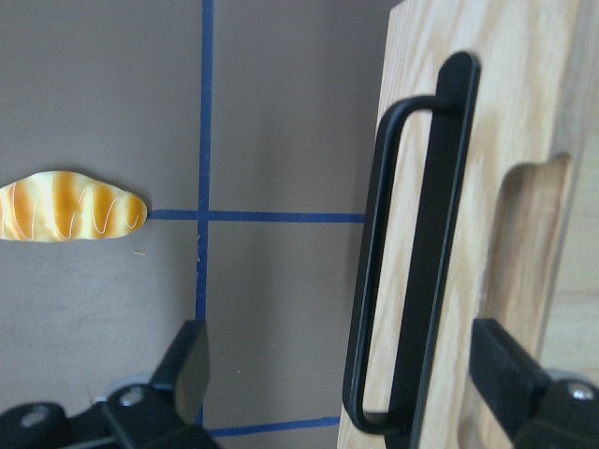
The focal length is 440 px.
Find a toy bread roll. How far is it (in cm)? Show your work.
Position in the image: (51, 206)
Endpoints: (73, 172), (73, 239)
Size in the image = 239 - 172 = 67 px
Real size: about 5.1 cm
Distance = focal length * real size / size in the image = 440 * 5.1 / 67 = 33.5 cm
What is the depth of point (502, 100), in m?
0.16
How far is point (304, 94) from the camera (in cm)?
38.6
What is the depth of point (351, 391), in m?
0.19
